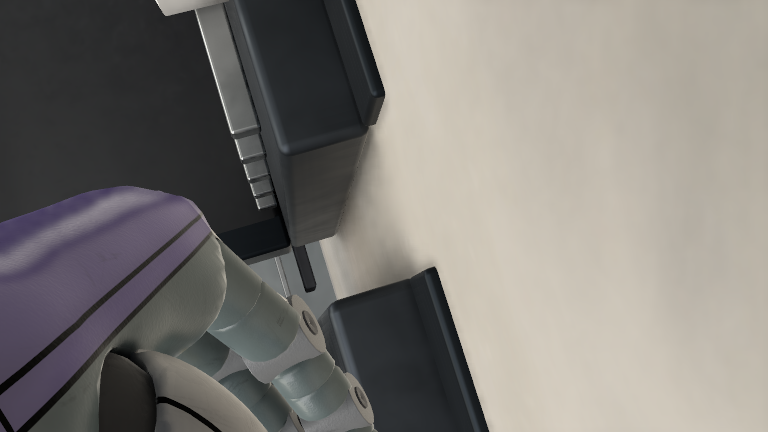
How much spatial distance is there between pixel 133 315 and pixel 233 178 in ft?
3.683

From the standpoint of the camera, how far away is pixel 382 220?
706mm

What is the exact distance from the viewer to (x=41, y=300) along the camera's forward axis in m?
0.078

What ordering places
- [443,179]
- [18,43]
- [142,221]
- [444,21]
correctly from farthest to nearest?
[18,43], [443,179], [444,21], [142,221]

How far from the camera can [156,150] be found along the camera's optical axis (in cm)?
118.9

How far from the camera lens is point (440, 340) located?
1.744 ft

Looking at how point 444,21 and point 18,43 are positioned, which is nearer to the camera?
point 444,21

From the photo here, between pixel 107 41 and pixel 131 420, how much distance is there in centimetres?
124.3

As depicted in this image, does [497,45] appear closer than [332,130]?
Yes

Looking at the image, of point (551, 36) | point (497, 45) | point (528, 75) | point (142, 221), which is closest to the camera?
point (142, 221)

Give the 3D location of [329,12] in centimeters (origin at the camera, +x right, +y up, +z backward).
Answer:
(-4.4, 16.4, -59.1)

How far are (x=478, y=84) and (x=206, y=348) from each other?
0.192 m

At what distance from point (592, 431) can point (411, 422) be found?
282 mm

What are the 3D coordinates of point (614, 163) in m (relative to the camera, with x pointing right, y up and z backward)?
(0.069, 0.016, -0.220)

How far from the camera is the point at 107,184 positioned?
1.172 meters

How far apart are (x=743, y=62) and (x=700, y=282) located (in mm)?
64

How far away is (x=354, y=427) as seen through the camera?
0.180 meters

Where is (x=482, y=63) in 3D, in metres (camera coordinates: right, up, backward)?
(0.041, 0.064, -0.307)

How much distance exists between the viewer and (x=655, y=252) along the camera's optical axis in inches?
8.32

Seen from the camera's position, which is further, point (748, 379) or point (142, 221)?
point (748, 379)

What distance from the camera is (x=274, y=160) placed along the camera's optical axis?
782mm

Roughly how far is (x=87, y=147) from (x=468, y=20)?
100.9 centimetres

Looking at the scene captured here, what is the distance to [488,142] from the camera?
12.95 inches
